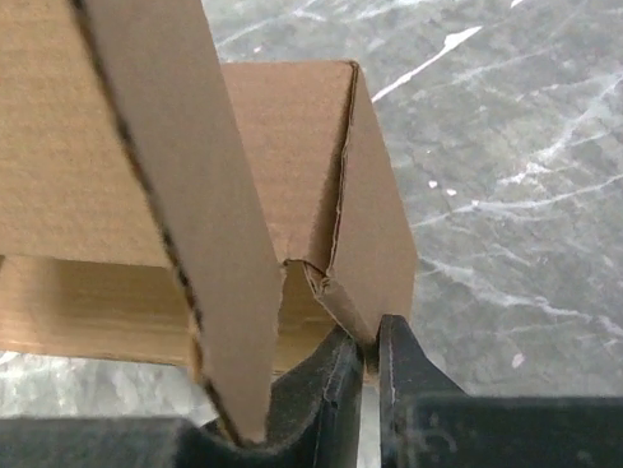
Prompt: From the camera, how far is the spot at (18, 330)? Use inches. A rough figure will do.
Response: About 8 inches

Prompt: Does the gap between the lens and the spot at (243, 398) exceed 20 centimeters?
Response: No

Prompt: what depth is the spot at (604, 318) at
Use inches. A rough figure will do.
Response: About 8 inches

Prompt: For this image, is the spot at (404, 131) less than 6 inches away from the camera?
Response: No

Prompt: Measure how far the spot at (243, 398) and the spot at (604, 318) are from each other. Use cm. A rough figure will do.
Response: About 17 centimeters

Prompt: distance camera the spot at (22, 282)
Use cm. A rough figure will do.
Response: About 22 centimeters

